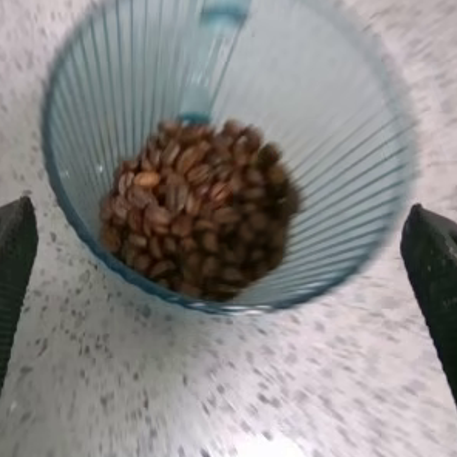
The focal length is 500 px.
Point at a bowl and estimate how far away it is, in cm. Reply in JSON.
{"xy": [298, 77], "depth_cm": 14.0}
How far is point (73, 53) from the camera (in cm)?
11.3
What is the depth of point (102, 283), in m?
0.207
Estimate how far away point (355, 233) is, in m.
0.122
